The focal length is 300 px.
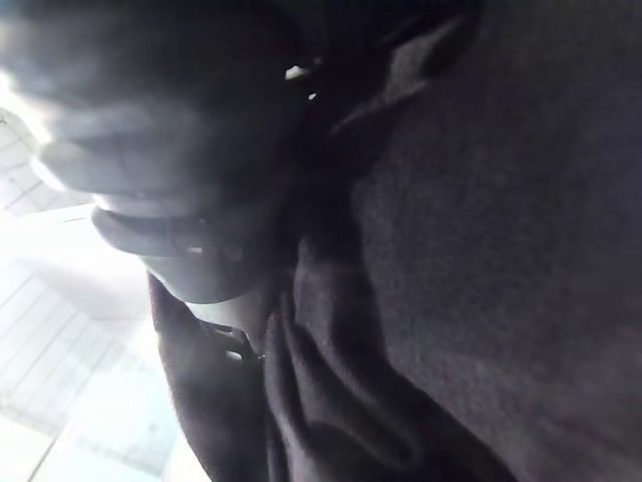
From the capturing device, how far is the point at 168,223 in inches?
2.02

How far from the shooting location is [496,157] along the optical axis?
45 millimetres

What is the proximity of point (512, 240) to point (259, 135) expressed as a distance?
0.04m

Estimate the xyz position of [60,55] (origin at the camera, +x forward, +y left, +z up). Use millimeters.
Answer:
(34, 29, 22)

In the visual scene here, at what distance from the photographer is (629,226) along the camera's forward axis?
3.5cm

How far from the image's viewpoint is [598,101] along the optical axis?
0.121 feet

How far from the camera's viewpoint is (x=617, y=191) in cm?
3.6

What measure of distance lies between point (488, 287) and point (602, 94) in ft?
0.09

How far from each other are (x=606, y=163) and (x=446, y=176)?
0.02 metres

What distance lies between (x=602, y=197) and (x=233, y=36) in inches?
1.98

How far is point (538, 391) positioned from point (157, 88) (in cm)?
6.3

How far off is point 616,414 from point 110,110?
7.2cm

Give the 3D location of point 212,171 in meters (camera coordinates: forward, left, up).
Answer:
(0.047, 0.016, 0.013)

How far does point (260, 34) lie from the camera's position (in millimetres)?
41

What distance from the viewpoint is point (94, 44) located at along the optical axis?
34 mm

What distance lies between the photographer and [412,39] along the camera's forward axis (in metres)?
0.05

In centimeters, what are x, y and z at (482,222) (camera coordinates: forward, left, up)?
(4.4, -2.4, 0.4)

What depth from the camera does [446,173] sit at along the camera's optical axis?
4.8 centimetres
